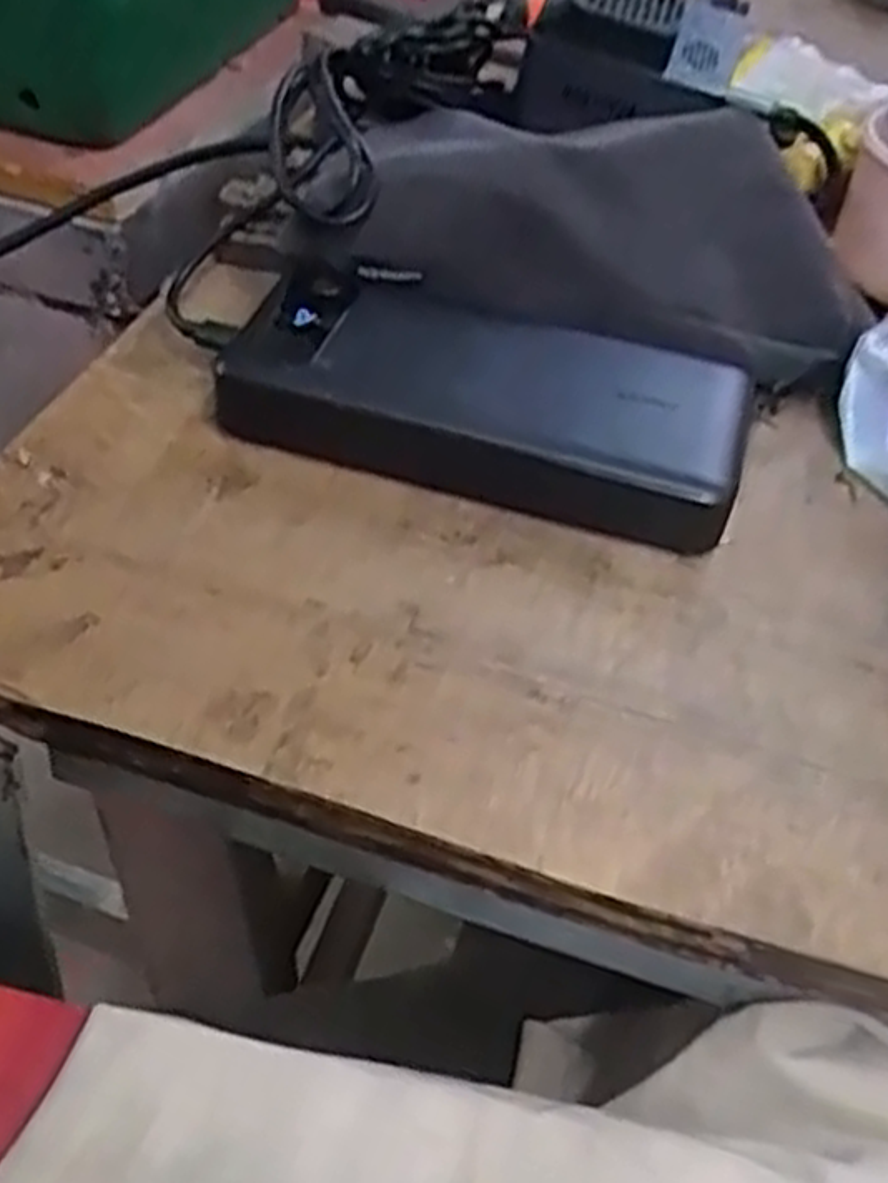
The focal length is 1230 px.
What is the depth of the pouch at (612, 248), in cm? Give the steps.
Opposite edges: (290, 219), (833, 363)
Physical size ≈ 19.2 cm
Size in the image = √((833 - 290)² + (363 - 219)²) = 562 px
Distance = focal length · physical size / size in the image = 1230 · 19.2 / 562 = 42.0 cm
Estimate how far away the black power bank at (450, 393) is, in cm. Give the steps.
Opposite edges: (227, 344), (739, 473)
Physical size ≈ 16.3 cm
Size in the image = √((739 - 227)² + (473 - 344)²) = 528 px
Distance = focal length · physical size / size in the image = 1230 · 16.3 / 528 = 38.0 cm
